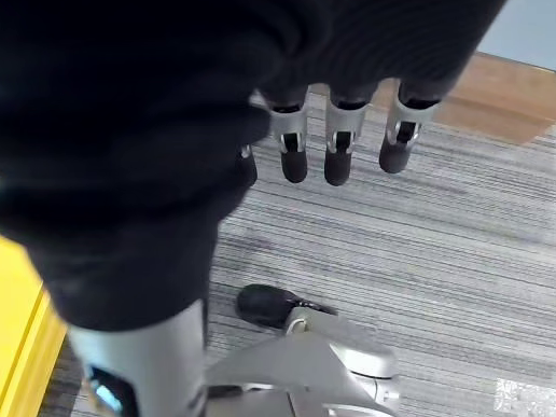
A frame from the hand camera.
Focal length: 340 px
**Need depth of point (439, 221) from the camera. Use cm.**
65.3

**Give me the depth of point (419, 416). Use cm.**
55.5

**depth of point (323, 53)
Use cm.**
7.7

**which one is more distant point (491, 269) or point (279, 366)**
point (491, 269)

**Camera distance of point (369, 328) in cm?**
59.4

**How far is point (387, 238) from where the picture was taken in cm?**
64.2

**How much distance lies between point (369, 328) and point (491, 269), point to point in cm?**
26.8

